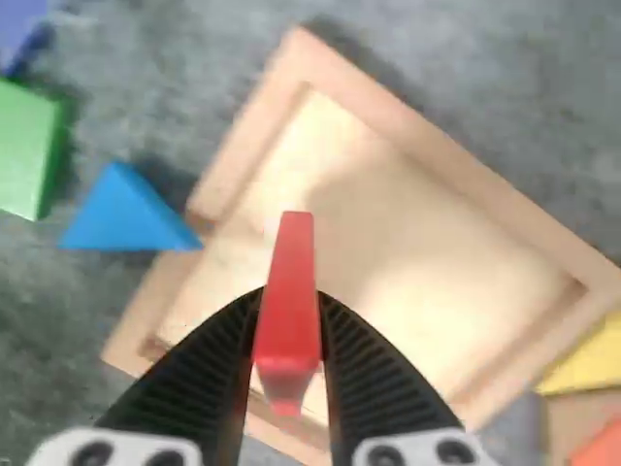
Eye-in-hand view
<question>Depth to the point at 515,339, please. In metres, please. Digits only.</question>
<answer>0.145</answer>
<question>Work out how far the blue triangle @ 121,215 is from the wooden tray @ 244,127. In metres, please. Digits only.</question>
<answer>0.041</answer>
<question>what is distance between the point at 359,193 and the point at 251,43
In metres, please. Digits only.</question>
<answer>0.050</answer>
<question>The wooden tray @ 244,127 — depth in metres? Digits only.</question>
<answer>0.115</answer>
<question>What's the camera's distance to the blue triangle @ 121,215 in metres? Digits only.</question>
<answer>0.118</answer>
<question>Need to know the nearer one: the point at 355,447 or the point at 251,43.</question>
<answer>point at 355,447</answer>
